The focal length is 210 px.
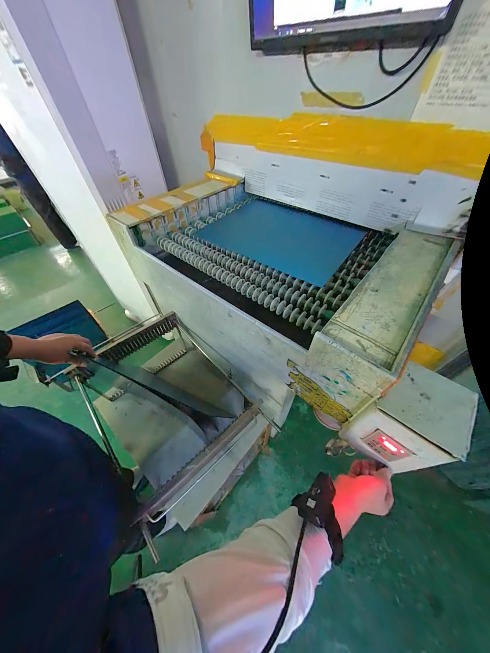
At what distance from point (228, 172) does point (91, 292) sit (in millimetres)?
2089

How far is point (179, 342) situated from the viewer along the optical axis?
1.083m

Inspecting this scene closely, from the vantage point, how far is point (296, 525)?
307 millimetres

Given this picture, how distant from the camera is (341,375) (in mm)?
408

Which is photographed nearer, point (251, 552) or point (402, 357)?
point (251, 552)

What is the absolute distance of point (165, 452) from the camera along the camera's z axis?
2.535ft

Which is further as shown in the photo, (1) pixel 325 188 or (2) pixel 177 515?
(1) pixel 325 188

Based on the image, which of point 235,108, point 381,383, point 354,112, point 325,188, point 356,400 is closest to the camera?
point 381,383

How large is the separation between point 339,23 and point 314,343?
0.761 meters

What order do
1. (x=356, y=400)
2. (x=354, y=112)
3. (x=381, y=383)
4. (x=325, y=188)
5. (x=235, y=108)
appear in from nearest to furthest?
(x=381, y=383) < (x=356, y=400) < (x=354, y=112) < (x=325, y=188) < (x=235, y=108)

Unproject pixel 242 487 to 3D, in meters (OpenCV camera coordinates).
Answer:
(-0.013, 0.870, 1.146)

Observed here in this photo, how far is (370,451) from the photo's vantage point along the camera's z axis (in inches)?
18.57

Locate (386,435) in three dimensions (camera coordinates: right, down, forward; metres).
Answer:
(0.262, 0.201, 0.394)

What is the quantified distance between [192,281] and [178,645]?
59.0 centimetres

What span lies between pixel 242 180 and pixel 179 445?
114.0cm

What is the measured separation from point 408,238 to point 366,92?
1.337 ft

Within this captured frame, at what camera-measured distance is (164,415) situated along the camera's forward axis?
34.48 inches

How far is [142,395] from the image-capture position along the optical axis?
36.20 inches

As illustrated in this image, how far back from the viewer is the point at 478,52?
44.0 centimetres

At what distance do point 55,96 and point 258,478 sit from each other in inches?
80.05

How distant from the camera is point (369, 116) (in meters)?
0.602

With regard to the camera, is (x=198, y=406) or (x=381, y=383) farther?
(x=198, y=406)

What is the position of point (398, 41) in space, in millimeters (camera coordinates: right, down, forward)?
(347, -646, 482)
